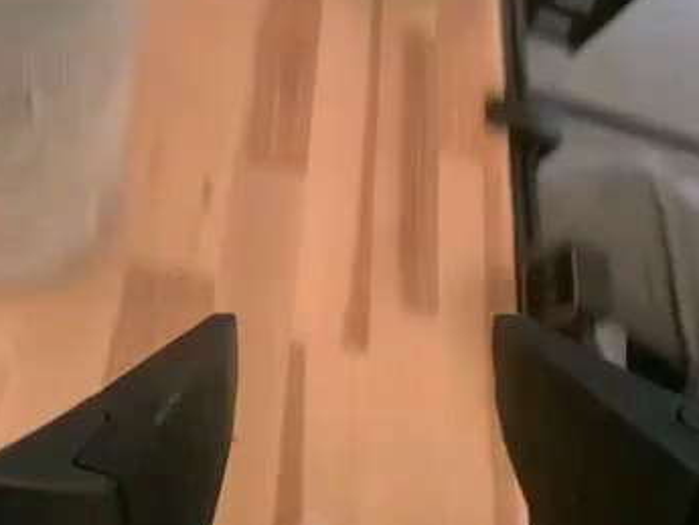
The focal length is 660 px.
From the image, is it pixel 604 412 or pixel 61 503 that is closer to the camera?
pixel 61 503

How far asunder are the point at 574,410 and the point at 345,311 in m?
0.29

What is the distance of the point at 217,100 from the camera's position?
384 millimetres

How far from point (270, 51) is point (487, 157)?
15.9 cm

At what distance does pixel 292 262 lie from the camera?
0.37m

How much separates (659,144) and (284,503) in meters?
1.67

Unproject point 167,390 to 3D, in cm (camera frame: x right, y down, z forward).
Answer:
(-2.1, 1.5, 7.5)

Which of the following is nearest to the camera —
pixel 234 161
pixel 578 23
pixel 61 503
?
pixel 61 503

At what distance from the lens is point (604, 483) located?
0.08 m

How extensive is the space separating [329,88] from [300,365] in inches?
7.10

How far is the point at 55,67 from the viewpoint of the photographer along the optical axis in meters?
0.18

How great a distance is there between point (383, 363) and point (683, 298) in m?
0.48

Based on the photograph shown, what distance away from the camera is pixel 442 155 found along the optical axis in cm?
43.1

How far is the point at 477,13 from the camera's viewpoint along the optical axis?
49.1 centimetres

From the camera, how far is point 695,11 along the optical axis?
1.99 meters

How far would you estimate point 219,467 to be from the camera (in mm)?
93

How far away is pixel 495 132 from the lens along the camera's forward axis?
455 millimetres

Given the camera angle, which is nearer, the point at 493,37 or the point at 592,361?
the point at 592,361

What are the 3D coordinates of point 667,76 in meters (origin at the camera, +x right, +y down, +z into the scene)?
(0.878, -0.517, 1.827)

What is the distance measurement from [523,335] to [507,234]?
339mm

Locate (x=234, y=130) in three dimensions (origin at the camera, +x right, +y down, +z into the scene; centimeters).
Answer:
(-6.8, -7.8, 38.1)

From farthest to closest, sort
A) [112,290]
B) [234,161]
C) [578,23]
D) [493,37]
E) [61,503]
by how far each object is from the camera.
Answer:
1. [578,23]
2. [493,37]
3. [234,161]
4. [112,290]
5. [61,503]

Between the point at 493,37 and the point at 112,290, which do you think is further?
the point at 493,37
